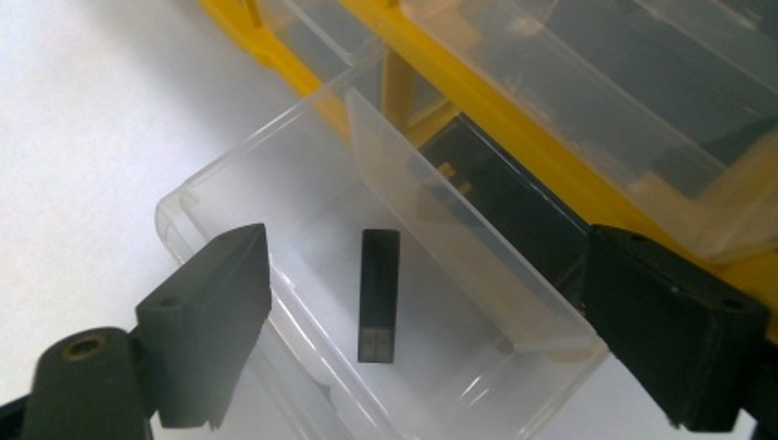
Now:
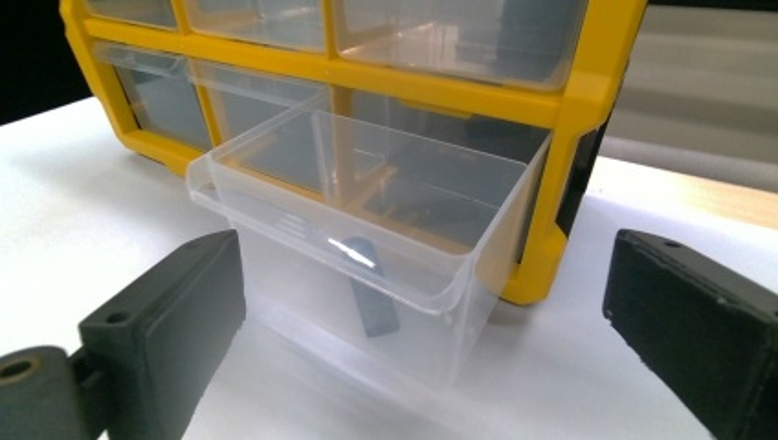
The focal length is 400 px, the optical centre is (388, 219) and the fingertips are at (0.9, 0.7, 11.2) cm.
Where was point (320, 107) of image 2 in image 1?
[364, 76]
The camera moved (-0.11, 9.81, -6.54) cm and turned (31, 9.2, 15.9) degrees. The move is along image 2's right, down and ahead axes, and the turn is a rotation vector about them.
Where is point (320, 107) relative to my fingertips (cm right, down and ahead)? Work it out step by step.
In image 1: (364, 76)
Lens distortion: small
Without the rotation = (364, 76) rotated by (-31, -9.2, -15.9) degrees = (292, 317)
Disparity in y = 317 - 107 = 210 px
Pixels from centre = 317 - 219 = 98 px
Depth = (focal length * move down - pixels from centre * move ahead) / disparity = (400 * 9.81 - 98 * (-6.54)) / 210 = (3924 - (-640.92)) / 210 = 4564.92 / 210 = 21.7 cm
Right of the camera = (x - centre x) * depth / focal length = (320 - 388) * 21.7 / 400 = -3.7 cm
Down from the camera = (y - centre y) * depth / focal length = (107 - 219) * 21.7 / 400 = -6.1 cm
From the fingertips = (right, down, depth) - fingertips = (-3.7, -6.1, 21.7) - (0.9, 0.7, 11.2) = (-4.6, -6.8, 10.5) cm
Between the fingers? no
